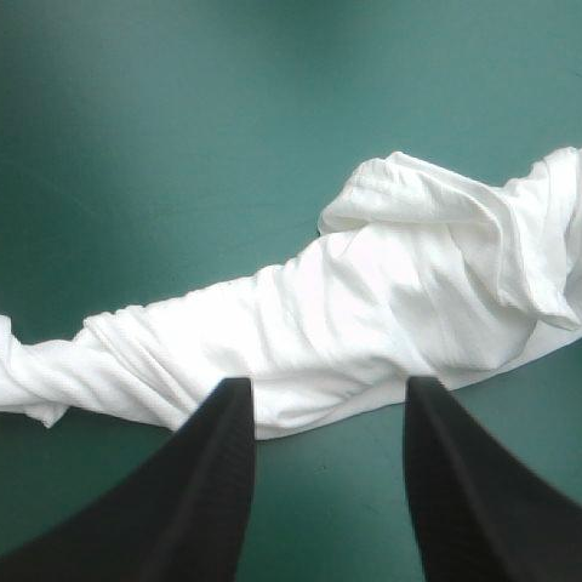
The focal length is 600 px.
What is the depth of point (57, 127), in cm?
41.5
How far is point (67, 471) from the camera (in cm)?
33.8
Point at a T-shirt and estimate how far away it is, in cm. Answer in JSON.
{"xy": [406, 292], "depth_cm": 32.5}
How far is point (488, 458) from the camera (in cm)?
8.5
